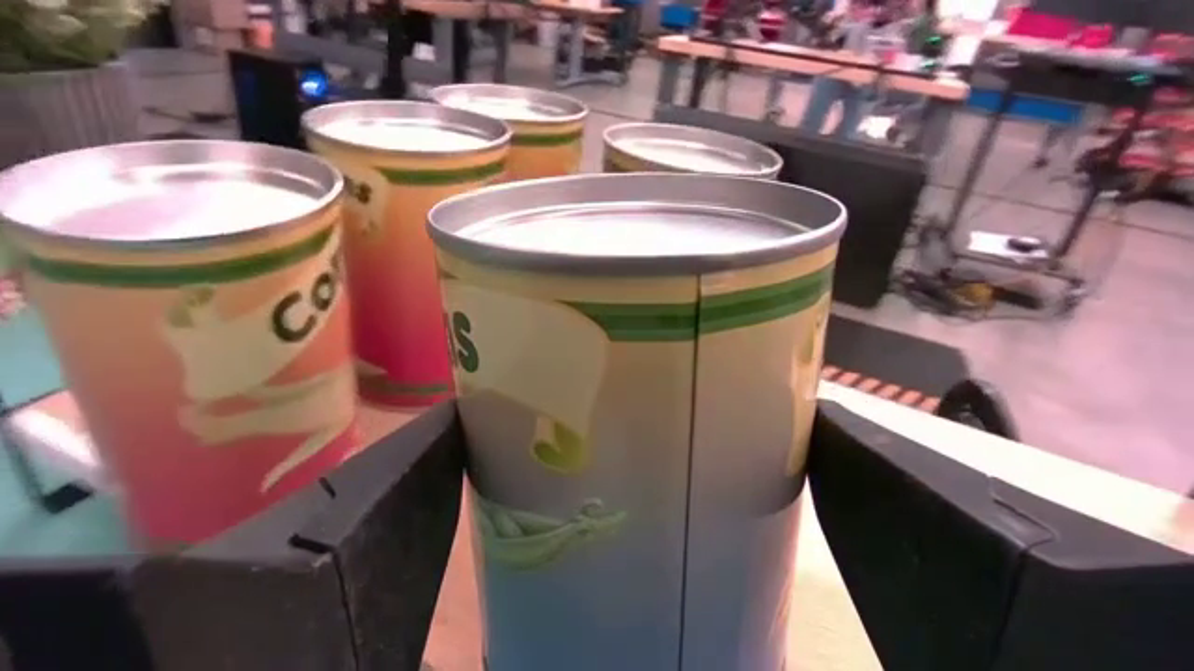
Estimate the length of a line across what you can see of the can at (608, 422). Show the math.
Real size ≈ 5.4 cm
Edge pixels: (463, 422), (812, 422)
Apparent size = 812 - 463 = 349 px
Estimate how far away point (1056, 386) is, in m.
2.165
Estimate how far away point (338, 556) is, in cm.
6.2
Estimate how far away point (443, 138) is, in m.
0.210
